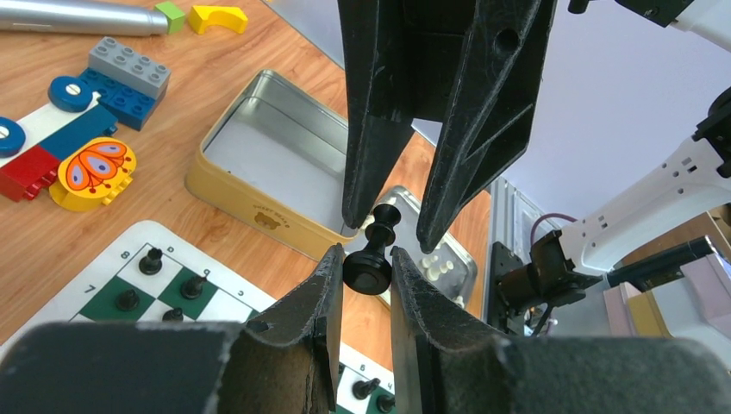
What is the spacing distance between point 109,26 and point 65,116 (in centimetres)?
16.3

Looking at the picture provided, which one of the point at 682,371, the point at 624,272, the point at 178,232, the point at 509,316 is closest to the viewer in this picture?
the point at 682,371

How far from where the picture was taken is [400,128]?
17.7cm

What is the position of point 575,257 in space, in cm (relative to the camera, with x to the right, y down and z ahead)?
(25.8, 6.0, 47.1)

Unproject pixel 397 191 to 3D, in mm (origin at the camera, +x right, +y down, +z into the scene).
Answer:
(39, -30, 566)

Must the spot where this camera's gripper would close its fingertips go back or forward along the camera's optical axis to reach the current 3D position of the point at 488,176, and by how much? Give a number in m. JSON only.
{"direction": "forward", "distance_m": 0.020}

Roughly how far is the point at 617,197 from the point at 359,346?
34.6 centimetres

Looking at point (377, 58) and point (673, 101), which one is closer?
point (377, 58)

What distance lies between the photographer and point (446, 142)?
0.14 metres

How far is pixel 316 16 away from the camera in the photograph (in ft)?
2.28

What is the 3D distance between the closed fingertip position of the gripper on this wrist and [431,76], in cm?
9.1

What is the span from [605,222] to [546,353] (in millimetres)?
487

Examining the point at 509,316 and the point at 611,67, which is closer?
the point at 509,316

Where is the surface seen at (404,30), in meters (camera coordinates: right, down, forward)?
(0.014, -0.077, 0.160)

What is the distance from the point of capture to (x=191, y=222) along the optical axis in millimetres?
363

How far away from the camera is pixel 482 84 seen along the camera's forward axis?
0.13m

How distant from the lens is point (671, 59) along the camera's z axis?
1.946ft

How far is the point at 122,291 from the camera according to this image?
299 millimetres

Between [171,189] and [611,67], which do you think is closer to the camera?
[171,189]

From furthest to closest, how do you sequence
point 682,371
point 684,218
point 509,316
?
1. point 509,316
2. point 684,218
3. point 682,371

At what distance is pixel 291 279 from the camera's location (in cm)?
39.6

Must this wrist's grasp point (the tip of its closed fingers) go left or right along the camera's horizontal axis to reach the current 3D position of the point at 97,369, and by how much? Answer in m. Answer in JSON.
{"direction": "left", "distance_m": 0.022}

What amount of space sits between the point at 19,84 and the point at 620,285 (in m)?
1.01

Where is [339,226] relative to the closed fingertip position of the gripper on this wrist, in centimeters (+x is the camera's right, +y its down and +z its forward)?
(-4.0, 0.3, 32.3)

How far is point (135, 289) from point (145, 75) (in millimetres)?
213

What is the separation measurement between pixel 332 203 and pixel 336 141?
98 millimetres

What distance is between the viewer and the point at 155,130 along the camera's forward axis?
0.39 m
